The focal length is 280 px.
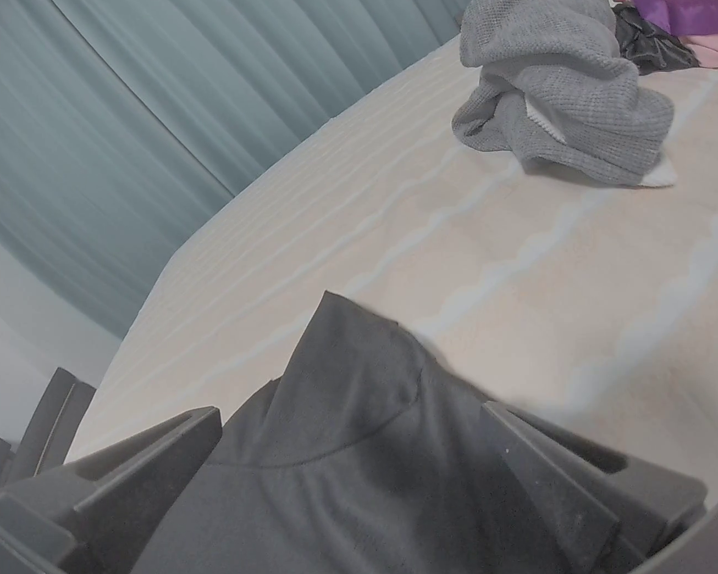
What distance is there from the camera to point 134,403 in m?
0.360

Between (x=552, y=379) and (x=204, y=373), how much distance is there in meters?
0.313

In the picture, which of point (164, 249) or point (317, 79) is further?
point (164, 249)

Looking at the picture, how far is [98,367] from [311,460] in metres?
2.632

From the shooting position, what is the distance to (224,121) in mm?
1064

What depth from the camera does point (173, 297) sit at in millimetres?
599

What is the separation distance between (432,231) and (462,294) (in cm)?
6.9

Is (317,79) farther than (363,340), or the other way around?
(317,79)

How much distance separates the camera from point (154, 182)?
1.179 metres

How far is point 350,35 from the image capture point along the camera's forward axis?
3.019 feet

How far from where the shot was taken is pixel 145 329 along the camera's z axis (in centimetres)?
61.0

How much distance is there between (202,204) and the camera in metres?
1.294

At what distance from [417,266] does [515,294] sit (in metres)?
0.074

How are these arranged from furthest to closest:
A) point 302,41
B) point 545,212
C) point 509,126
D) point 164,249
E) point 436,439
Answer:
point 164,249 → point 302,41 → point 509,126 → point 545,212 → point 436,439

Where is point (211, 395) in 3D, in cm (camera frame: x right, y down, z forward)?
(-14.1, 10.7, 24.9)

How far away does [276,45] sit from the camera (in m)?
0.904

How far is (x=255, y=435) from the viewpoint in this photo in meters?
0.161

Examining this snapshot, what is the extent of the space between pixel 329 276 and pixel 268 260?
15.0 cm

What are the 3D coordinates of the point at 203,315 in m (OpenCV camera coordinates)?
(-0.234, 0.045, 0.396)

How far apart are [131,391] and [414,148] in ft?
1.965

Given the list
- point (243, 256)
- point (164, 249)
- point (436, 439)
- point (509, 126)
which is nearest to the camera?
point (436, 439)

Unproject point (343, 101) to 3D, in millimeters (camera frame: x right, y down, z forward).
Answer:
(-61, -802, 1089)

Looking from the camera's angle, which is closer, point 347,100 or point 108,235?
point 347,100
